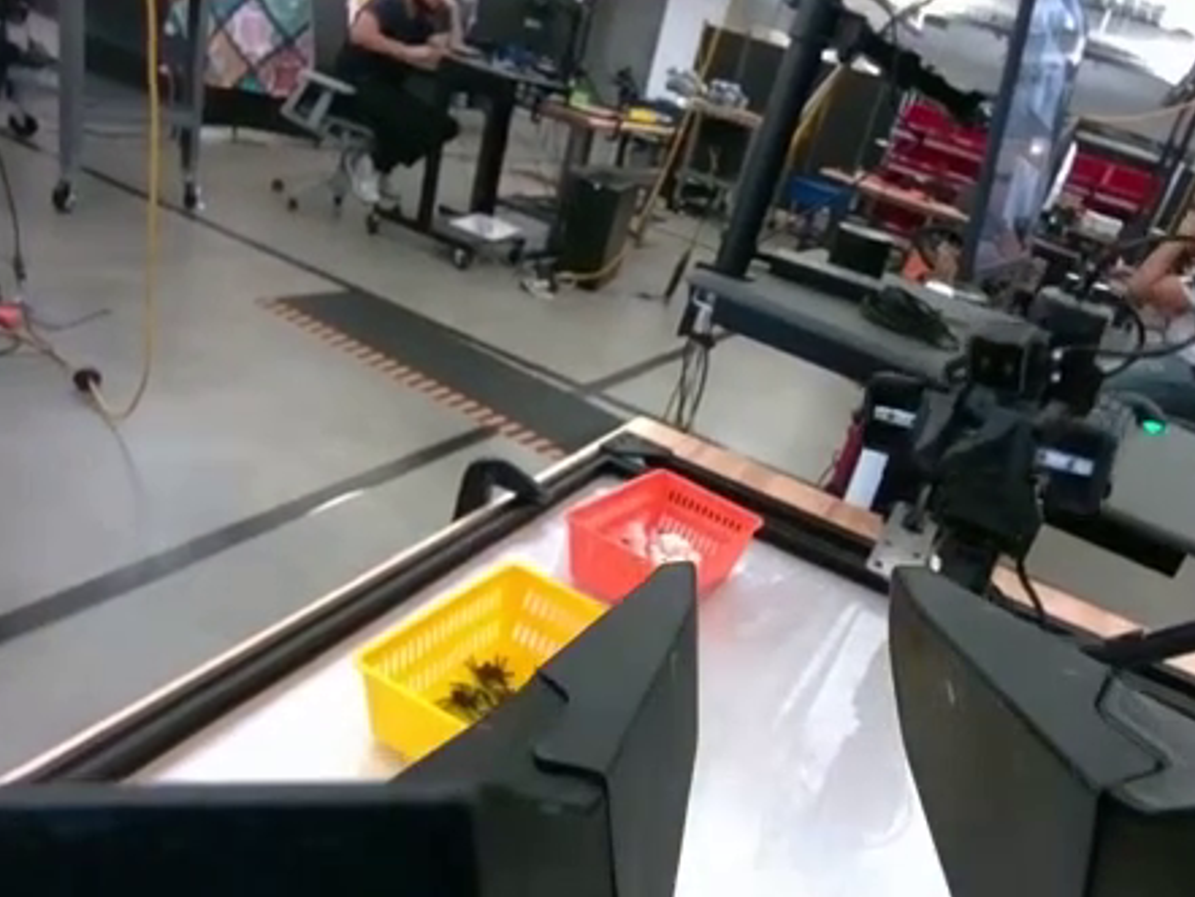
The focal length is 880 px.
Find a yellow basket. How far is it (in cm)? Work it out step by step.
Location: (513, 616)
Edges: (370, 718), (564, 589)
Span in the image = sqrt((564 - 370)^2 + (718 - 589)^2) = 233 px
Real span: about 15.2 cm
Depth = focal length * real span / span in the image = 880 * 15.2 / 233 = 57.4 cm
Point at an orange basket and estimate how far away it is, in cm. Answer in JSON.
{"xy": [659, 505], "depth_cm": 81.0}
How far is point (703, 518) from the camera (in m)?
0.798
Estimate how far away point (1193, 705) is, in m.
0.775
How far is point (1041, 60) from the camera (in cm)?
117.7
